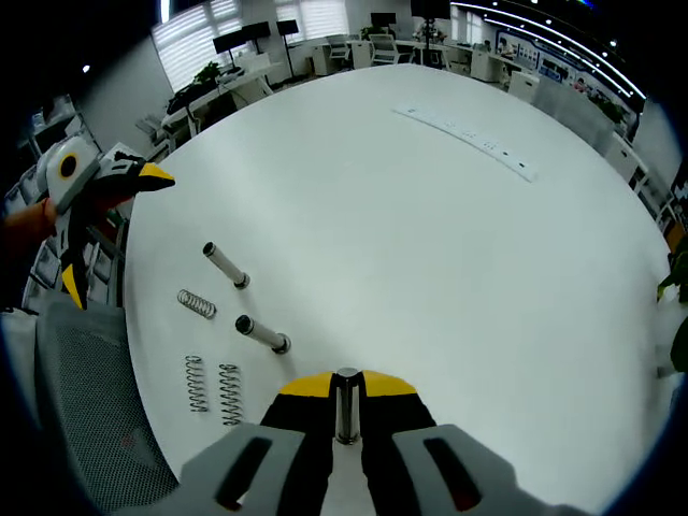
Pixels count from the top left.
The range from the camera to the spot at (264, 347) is 16.9 centimetres.
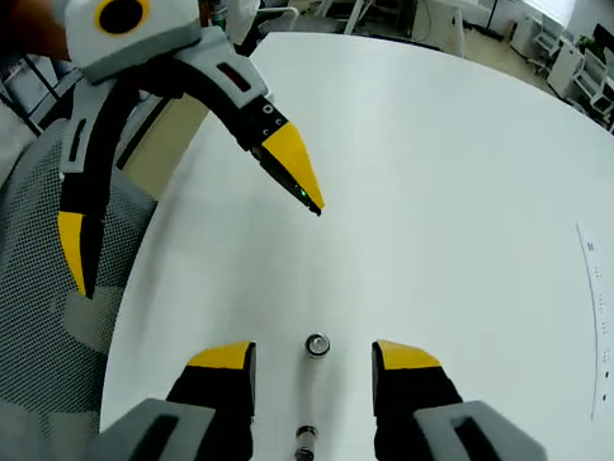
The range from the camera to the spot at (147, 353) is 19.9 centimetres.
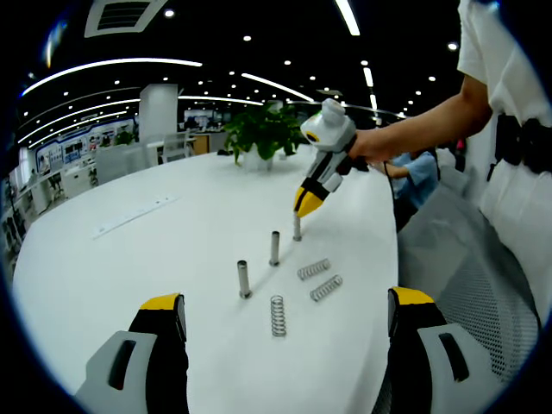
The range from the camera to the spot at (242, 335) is 16.7 centimetres.
